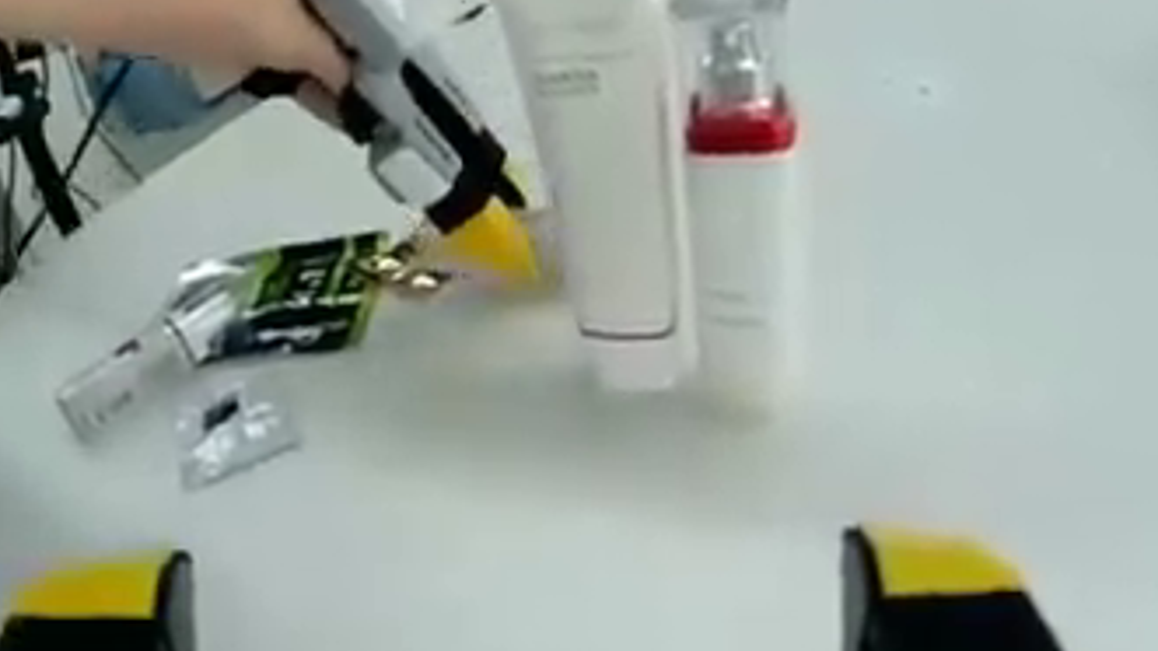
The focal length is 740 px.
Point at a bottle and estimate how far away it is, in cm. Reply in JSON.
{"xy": [743, 131], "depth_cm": 22.6}
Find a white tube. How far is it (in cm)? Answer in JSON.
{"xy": [579, 8], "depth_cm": 23.7}
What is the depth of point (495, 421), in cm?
31.4
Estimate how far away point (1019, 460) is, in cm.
22.4
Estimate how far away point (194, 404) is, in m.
0.36
